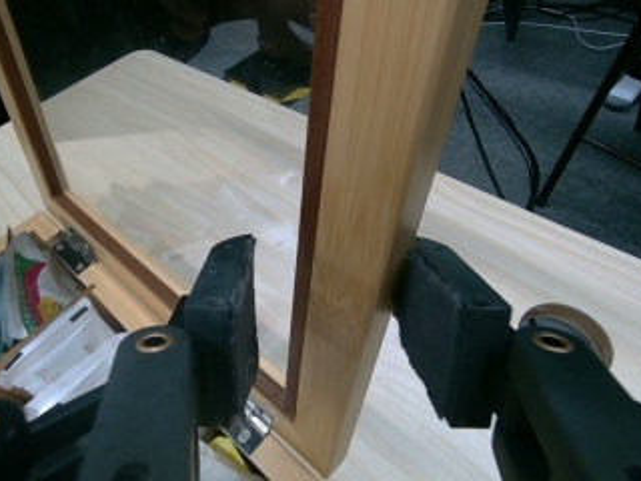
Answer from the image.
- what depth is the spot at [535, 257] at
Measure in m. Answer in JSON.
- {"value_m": 0.308}
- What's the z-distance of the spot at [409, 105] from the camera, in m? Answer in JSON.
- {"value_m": 0.061}
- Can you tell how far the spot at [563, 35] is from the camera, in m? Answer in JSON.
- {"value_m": 1.663}
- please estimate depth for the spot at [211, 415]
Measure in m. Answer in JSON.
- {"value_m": 0.071}
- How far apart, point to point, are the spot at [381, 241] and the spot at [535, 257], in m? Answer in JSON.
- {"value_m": 0.268}
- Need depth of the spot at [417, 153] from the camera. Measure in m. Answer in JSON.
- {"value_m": 0.066}
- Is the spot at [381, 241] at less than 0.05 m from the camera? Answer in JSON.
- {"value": false}
